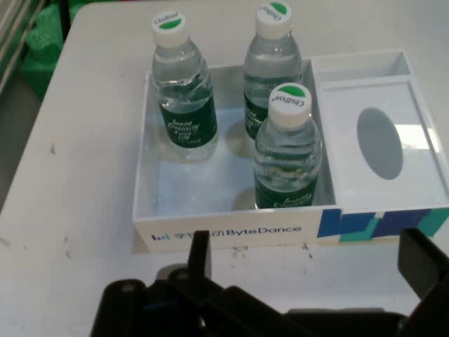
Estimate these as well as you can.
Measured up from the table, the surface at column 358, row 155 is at 7.5 cm.
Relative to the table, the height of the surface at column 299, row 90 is 19.0 cm.
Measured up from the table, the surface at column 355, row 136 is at 7.5 cm.
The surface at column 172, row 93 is 12.6 cm above the table.
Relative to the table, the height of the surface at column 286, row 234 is 2.7 cm.
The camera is 43.7 cm above the table.
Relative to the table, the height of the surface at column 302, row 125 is 17.0 cm.
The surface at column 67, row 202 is 0.0 cm above the table.
